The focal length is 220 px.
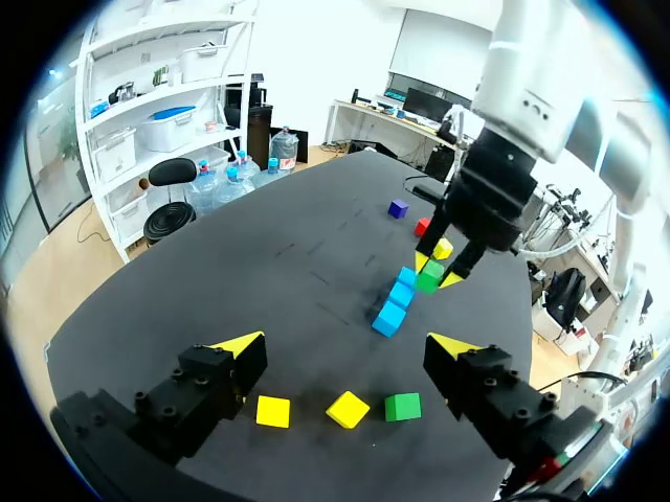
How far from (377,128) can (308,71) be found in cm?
146.2

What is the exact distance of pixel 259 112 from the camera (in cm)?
145.1

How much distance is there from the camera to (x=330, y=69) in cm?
188.7

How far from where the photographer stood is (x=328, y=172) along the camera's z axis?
578mm

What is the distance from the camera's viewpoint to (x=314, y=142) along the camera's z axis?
266.0cm

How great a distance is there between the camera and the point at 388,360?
253 mm

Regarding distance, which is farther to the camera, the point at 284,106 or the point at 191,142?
the point at 284,106

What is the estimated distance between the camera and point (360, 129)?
9.986 ft

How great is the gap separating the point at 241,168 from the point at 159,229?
658mm

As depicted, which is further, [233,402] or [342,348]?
[342,348]

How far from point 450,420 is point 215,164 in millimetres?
1741

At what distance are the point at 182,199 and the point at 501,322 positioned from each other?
1.507m

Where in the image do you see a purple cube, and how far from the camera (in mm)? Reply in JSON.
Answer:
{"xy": [398, 207], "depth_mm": 467}

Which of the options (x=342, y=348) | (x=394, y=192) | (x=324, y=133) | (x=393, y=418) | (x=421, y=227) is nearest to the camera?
(x=393, y=418)

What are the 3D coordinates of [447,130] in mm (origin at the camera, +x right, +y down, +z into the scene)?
(97, -119, 169)

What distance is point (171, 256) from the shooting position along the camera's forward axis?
0.279m

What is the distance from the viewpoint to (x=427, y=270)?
27.0 centimetres

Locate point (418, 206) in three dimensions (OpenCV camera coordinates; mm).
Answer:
(193, -129, 551)
